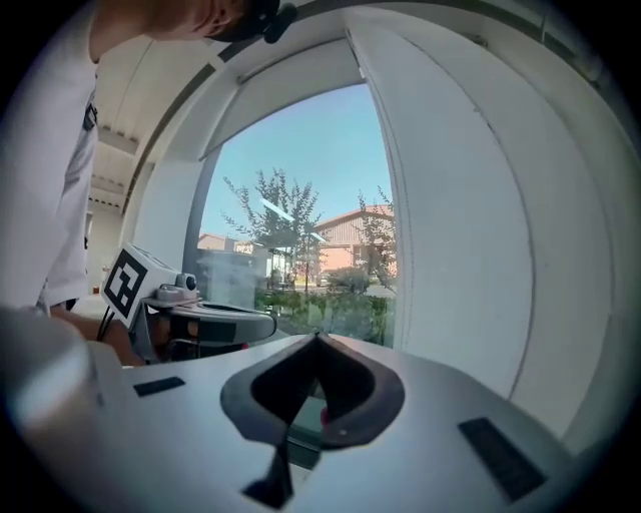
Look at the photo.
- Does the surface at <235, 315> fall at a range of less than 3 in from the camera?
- no
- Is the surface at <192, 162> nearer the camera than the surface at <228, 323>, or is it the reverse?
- the surface at <228, 323>
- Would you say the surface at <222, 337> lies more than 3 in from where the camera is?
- yes
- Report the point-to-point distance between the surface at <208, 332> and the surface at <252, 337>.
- 1.7 in
